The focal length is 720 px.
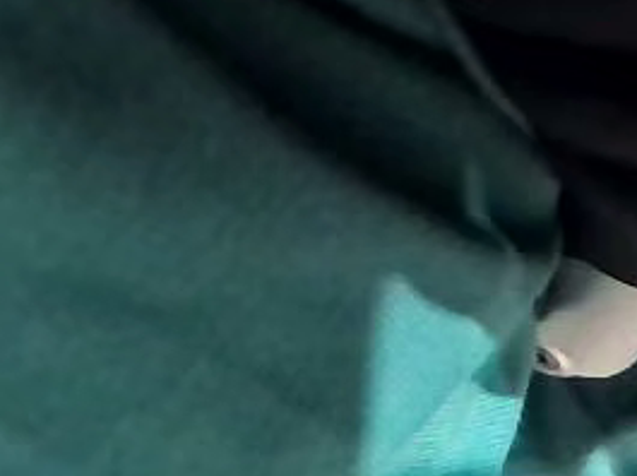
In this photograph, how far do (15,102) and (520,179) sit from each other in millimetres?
48

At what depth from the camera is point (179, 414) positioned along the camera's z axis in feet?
0.252

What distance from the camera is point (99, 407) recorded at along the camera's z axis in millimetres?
76

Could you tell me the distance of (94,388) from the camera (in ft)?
0.249

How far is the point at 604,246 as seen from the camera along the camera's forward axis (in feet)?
0.247

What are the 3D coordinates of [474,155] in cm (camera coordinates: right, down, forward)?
(1.5, -0.8, 7.1)

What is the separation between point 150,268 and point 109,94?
18mm

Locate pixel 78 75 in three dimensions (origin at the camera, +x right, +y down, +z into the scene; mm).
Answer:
(-22, -15, 69)

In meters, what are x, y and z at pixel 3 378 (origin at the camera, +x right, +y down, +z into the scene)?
(-0.031, 0.014, 0.073)

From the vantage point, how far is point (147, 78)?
70 millimetres

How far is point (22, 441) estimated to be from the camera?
0.238 feet

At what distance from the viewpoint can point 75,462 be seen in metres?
0.074

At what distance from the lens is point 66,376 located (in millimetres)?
76

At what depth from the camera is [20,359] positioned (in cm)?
7.5
